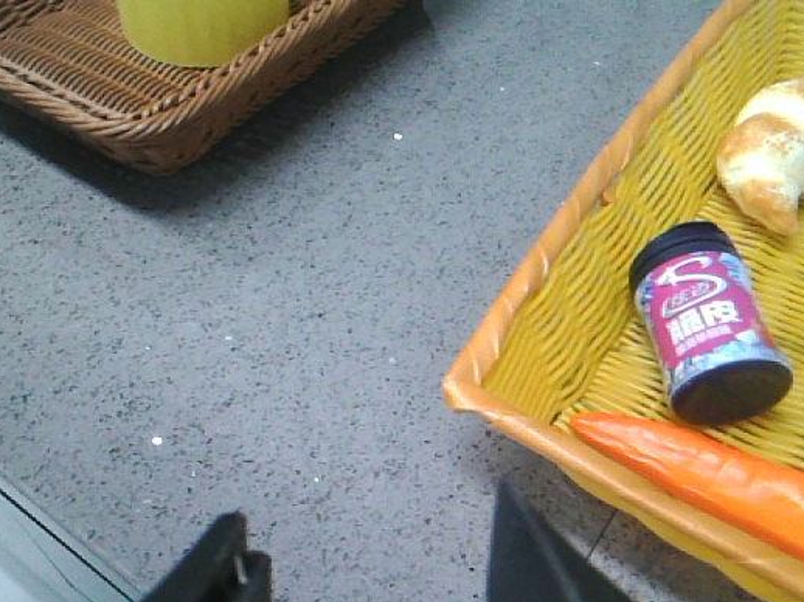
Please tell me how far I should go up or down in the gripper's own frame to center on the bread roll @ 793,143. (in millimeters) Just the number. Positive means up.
35

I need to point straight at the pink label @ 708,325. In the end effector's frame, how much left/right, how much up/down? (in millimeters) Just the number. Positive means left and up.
(-137, -27)

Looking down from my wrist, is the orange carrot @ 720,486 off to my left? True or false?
False.

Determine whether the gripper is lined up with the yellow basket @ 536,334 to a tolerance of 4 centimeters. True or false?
False.

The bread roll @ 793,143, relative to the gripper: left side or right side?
right

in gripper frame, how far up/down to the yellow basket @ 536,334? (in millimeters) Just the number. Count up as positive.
-30

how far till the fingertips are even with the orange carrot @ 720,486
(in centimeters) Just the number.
15

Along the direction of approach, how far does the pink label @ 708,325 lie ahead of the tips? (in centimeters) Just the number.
20

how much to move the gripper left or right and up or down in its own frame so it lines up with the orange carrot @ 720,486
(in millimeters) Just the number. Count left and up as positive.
(-130, -76)

